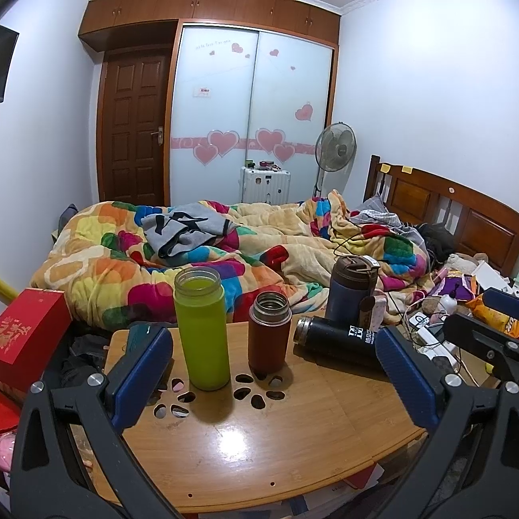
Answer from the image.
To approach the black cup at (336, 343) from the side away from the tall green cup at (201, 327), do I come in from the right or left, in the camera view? right
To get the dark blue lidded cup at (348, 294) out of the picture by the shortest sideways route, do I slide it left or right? right
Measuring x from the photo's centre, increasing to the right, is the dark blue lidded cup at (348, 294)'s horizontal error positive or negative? positive
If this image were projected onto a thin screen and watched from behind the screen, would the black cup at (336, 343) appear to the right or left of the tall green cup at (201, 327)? left
